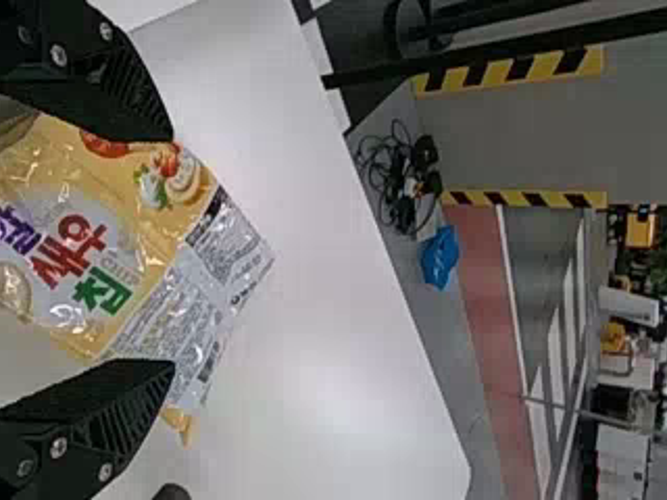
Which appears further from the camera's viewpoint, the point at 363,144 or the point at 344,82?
the point at 363,144

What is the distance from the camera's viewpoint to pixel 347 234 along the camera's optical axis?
57.2cm

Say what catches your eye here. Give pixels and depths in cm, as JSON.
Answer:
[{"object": "white table", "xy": [332, 348], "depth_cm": 56.4}]

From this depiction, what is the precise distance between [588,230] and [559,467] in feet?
11.553

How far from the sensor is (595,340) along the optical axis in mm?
8164

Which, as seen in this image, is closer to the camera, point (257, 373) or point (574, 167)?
point (257, 373)

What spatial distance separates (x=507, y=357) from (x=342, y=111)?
307.2cm

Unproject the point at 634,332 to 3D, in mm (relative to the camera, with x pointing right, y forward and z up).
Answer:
(5660, 8472, -1550)

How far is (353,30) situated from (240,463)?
1.689 metres

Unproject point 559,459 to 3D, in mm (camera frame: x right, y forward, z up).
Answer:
(3201, 6389, -2972)

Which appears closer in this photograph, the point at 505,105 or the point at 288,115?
the point at 288,115

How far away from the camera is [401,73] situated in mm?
1331

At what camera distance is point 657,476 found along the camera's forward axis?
8315 millimetres

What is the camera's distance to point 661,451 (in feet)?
27.142

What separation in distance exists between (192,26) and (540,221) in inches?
184.63

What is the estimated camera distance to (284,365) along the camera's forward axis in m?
0.499

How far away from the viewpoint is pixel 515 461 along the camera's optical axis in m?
4.465

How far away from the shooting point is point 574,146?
6.311ft
